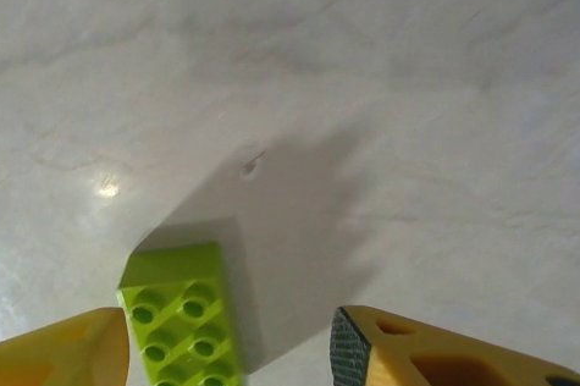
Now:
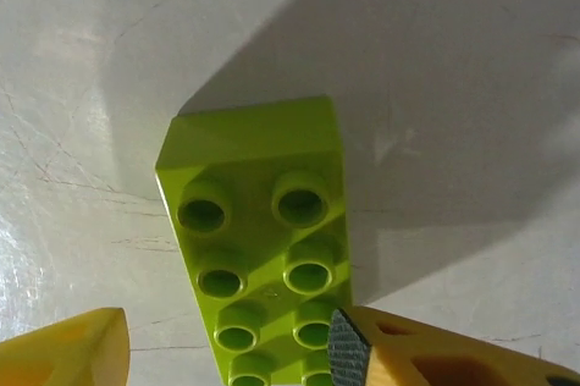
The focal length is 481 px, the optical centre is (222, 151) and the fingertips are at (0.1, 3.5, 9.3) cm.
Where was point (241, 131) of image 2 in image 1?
[167, 263]
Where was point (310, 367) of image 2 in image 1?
out of view
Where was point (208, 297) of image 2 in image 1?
[150, 362]
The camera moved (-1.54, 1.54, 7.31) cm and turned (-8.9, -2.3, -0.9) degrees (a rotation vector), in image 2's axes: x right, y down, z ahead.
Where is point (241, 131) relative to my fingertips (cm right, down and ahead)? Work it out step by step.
Match in image 1: (167, 263)
Lens distortion: small
Corrected for the turn = (167, 263) rotated by (8.9, 2.3, 0.9) degrees = (186, 185)
Parallax in x = 186 - 241 = -55 px
Pixels from centre = 186 - 222 = -36 px
Depth = (focal length · move right - pixels from centre · move ahead) / parallax = (481 · (-1.54) - (-36) · 7.31) / (-55) = (-740.74 - (-263.16)) / (-55) = -477.58 / (-55) = 8.7 cm
Right of the camera = (x - centre x) · depth / focal length = (241 - 222) · 8.7 / 481 = 0.3 cm
Down from the camera = (y - centre y) · depth / focal length = (131 - 151) · 8.7 / 481 = -0.4 cm
Offset = (right, down, depth) - fingertips = (0.3, -0.4, 8.7) - (0.1, 3.5, 9.3) = (0.2, -3.9, -0.6) cm
Between the fingers? no
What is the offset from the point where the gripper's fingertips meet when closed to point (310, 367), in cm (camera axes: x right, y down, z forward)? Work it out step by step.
Match in image 1: out of view, so can't triangulate
Depth ≈ 10.3 cm
Right of the camera = (x - centre x) · depth / focal length = (310 - 222) · 10.3 / 481 = 1.9 cm
Down from the camera = (y - centre y) · depth / focal length = (367 - 151) · 10.3 / 481 = 4.6 cm
Offset = (right, down, depth) - fingertips = (1.9, 4.6, 10.3) - (0.1, 3.5, 9.3) = (1.8, 1.1, 1.0) cm
Between the fingers? maybe
